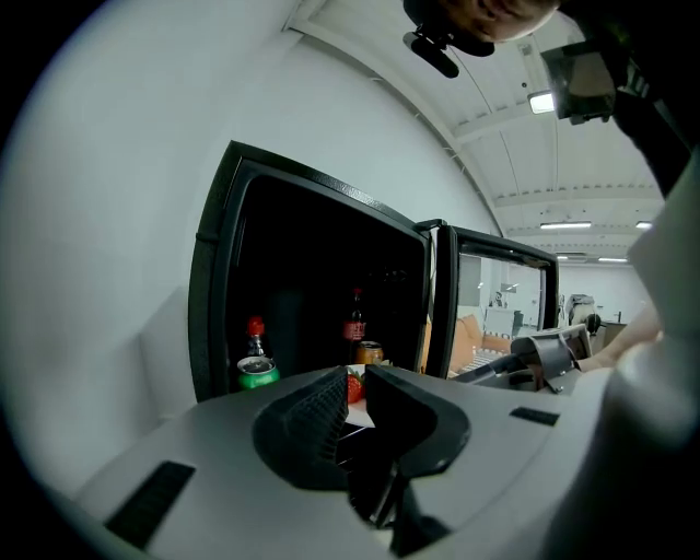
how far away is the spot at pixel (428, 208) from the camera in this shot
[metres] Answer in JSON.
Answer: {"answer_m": 1.27}
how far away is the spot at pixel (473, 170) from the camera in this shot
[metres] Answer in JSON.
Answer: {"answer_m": 1.76}
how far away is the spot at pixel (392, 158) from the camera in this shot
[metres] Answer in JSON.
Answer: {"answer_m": 1.03}
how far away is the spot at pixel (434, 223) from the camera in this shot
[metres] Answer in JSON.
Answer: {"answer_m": 0.31}
